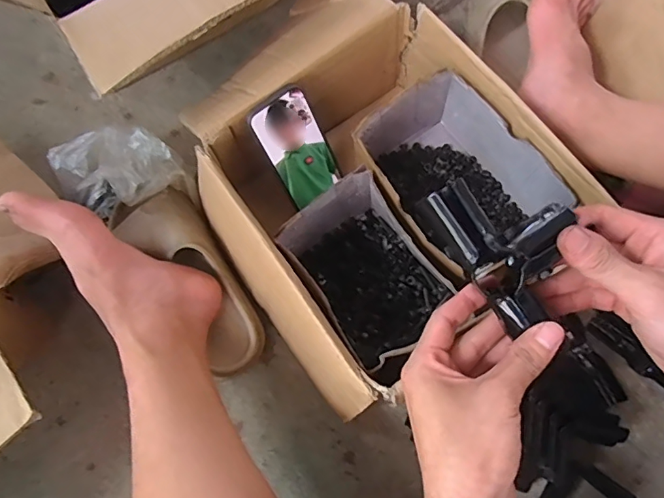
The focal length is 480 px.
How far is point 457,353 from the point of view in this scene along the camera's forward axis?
1.090ft

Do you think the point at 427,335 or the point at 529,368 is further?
the point at 427,335

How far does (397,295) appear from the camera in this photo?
1.767ft

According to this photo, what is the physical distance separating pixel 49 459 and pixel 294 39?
544 millimetres

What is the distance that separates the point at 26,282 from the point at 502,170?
1.879ft

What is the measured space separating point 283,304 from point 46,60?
0.54 meters

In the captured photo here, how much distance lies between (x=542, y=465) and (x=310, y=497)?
0.784 ft

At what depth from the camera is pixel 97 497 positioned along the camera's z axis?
20.41 inches

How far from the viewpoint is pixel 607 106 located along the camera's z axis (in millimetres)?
500

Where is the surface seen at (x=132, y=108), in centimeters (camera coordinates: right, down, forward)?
(-27.5, -19.4, 66.8)

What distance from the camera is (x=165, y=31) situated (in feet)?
1.66

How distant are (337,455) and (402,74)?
0.47 meters

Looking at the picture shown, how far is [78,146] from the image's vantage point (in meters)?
0.58

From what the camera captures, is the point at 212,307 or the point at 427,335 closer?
the point at 427,335

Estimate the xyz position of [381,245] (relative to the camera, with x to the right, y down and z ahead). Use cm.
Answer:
(5.8, -0.4, 57.1)

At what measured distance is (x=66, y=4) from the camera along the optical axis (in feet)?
2.15

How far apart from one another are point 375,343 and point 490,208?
219mm

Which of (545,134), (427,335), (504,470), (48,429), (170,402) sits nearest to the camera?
(504,470)

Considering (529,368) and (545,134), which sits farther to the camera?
(545,134)

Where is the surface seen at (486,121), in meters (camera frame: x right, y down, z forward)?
(0.171, -0.141, 0.534)

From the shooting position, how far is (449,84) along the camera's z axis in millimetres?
549

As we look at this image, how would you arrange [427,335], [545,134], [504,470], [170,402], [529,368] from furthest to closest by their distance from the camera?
1. [545,134]
2. [170,402]
3. [427,335]
4. [529,368]
5. [504,470]

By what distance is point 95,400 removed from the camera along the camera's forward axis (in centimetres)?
55.6
